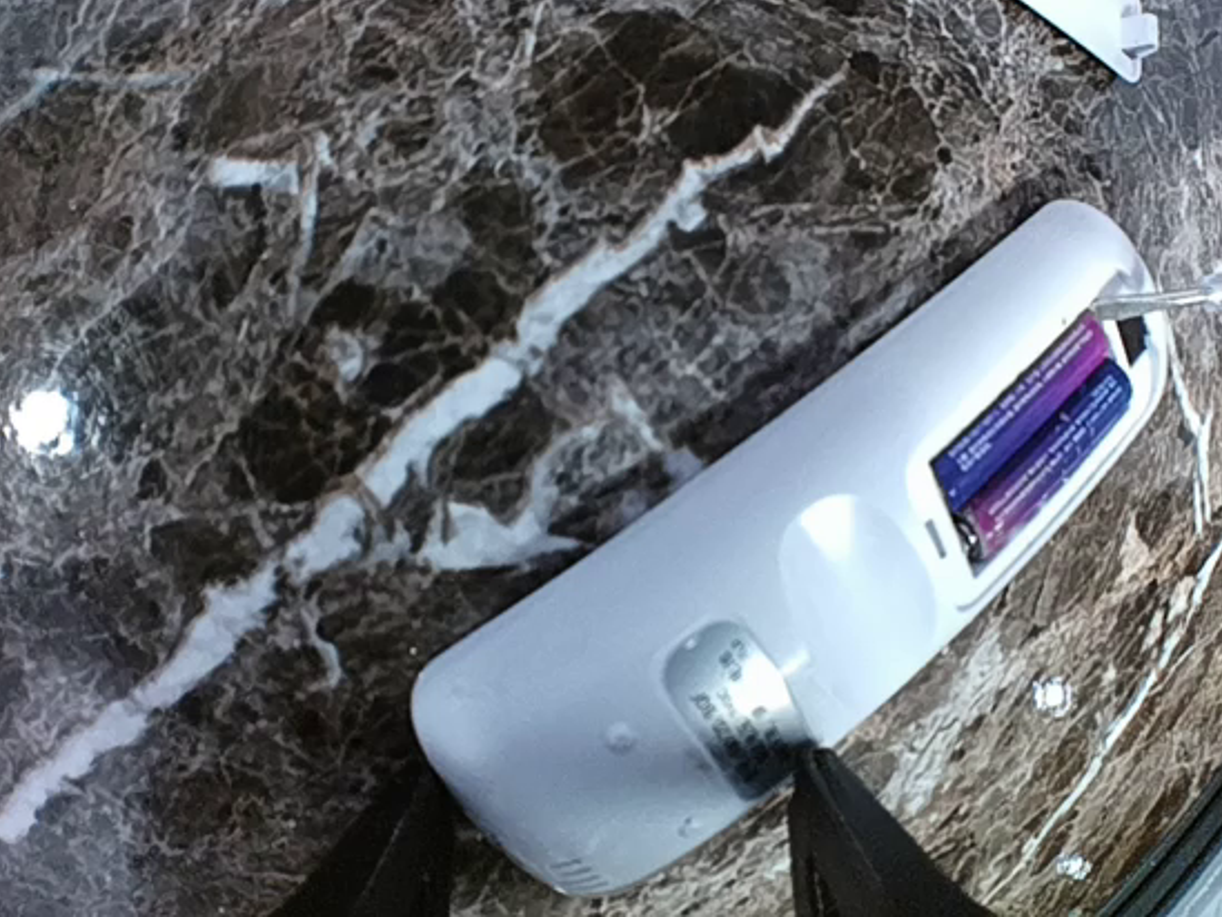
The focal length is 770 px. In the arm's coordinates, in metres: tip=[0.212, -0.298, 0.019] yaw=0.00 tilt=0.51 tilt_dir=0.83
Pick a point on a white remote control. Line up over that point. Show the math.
White remote control: pixel (802, 606)
Where the gripper would land: (622, 790)
Offset right in the image ≈ 0.020 m
Offset up in the image ≈ 0.027 m
Image right, in the arm's axes = (cos(yaw), sin(yaw)) = (cos(0.00), sin(0.00)) = (1.000, 0.000)
Image up, in the arm's axes = (-sin(yaw), cos(yaw)) = (0.000, 1.000)
Move = offset right × image right + offset up × image up = 0.020 × (1.000, 0.000) + 0.027 × (0.000, 1.000) = (0.020, 0.027) m
Goal = tip + move = (0.212, -0.298) + (0.020, 0.027) = (0.232, -0.271) m
Length of the move = √(0.020² + 0.027²) = 0.034 m
Lined up to begin with (within 0.02 m)? 0.034 ≥ 0.02, so no
